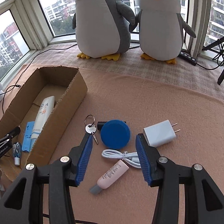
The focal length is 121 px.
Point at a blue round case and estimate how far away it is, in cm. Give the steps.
Position in the image: (114, 134)
Edge pixels: (111, 119), (119, 149)
Size in the image = √((119 − 111)² + (149 − 119)²) = 31 px
Actual size ≈ 5.1 cm
Distance from the camera = focal length × actual size ÷ size in the image = 121 × 5.1 ÷ 31 = 19.9 cm
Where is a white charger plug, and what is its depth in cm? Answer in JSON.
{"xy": [160, 133], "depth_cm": 18.0}
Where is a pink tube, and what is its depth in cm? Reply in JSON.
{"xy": [111, 175], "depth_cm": 16.0}
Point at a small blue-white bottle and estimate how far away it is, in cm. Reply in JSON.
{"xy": [16, 149], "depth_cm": 19.5}
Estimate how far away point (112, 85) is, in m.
0.282
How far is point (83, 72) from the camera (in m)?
0.331
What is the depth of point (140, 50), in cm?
35.8
